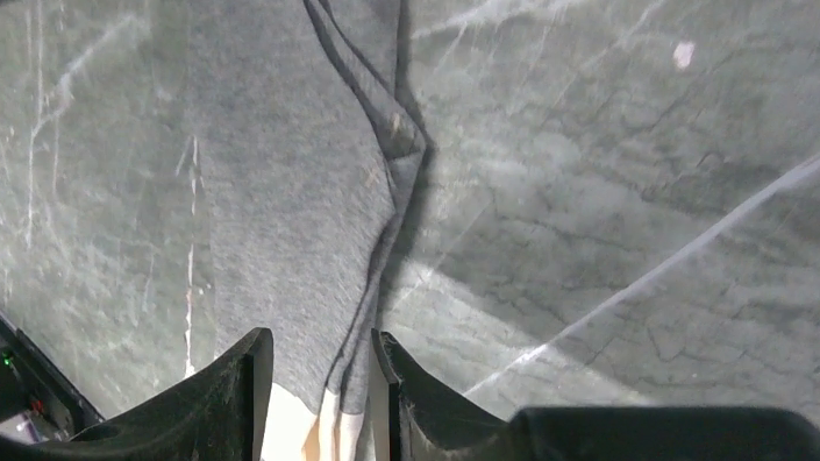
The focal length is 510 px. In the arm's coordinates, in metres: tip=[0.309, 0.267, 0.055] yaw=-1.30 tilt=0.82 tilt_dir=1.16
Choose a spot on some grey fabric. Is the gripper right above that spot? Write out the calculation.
Grey fabric: pixel (308, 136)
Going straight down, the gripper lands at: (400, 294)
Offset right in the image ≈ -0.035 m
Offset up in the image ≈ 0.052 m
Image right, in the arm's axes = (cos(yaw), sin(yaw)) = (cos(-1.30), sin(-1.30)) = (0.267, -0.964)
Image up, in the arm's axes = (-sin(yaw), cos(yaw)) = (0.964, 0.267)
Move = offset right × image right + offset up × image up = -0.035 × (0.267, -0.964) + 0.052 × (0.964, 0.267) = (0.041, 0.048) m
New position = tip + move = (0.309, 0.267) + (0.041, 0.048) = (0.350, 0.315) m
Distance to move = √(0.041² + 0.048²) = 0.063 m
Lined up (within 0.02 m)? 0.063 ≥ 0.02, so no
